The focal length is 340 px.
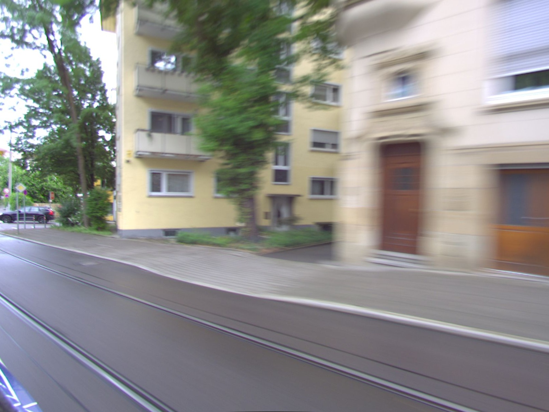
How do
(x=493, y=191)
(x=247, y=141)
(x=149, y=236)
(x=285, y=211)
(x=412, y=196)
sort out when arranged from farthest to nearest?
(x=285, y=211) → (x=149, y=236) → (x=247, y=141) → (x=412, y=196) → (x=493, y=191)

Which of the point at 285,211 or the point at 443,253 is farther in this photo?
the point at 285,211

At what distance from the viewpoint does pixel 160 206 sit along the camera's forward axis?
17.4m

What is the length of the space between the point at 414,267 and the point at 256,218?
6.21 m

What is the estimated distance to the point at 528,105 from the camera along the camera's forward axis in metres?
6.28

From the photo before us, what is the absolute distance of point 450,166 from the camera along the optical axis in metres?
7.07

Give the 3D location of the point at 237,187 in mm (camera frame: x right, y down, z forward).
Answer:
(-1364, -654, 12525)

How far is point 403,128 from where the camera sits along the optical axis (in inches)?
300

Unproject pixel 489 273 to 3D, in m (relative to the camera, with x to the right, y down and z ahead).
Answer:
(4.23, 1.28, 6.75)

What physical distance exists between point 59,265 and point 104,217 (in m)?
11.0

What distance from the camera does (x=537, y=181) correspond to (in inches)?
254

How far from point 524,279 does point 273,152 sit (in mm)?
7714

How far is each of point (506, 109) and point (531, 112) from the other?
0.38 metres

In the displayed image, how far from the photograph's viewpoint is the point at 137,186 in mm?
16930

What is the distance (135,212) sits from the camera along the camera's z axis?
16.9 metres

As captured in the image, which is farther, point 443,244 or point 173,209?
point 173,209

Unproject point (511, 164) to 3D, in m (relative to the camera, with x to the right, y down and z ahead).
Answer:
(4.54, -0.76, 6.58)

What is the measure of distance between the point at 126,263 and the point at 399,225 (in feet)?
24.9

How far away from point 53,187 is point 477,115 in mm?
51214

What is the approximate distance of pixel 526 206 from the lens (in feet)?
21.5

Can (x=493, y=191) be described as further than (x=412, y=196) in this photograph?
No

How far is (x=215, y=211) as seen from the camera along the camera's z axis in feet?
61.4

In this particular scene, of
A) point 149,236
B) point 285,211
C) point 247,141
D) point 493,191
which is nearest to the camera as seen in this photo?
point 493,191
